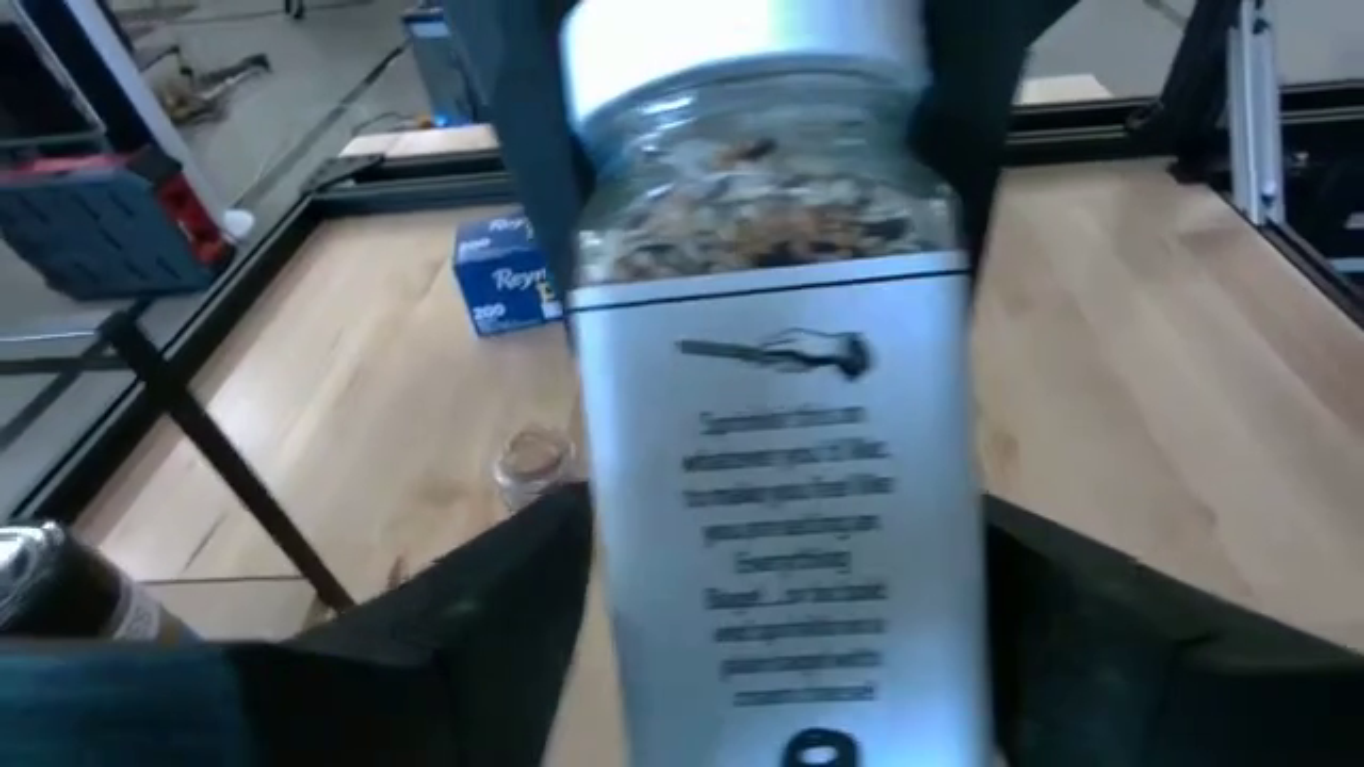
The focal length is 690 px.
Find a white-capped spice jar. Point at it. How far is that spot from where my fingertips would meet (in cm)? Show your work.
Where the fingertips would meet: pixel (750, 509), depth ~ 11.0 cm
White-capped spice jar: pixel (770, 297), depth ~ 6.9 cm
Ahead = object depth - fingertip depth = 6.9 - 11.0 = -4.1 cm
Right of the fingertips ~ -0.2 cm
Down from the fingertips ~ -2.8 cm
Distance = sqrt(ahead**2 + right**2 + down**2) = sqrt((-4.1)**2 + (-0.2)**2 + (-2.8)**2) = 5.0 cm
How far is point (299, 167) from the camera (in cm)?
267.8
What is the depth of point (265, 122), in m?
3.054
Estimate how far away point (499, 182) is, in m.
0.593
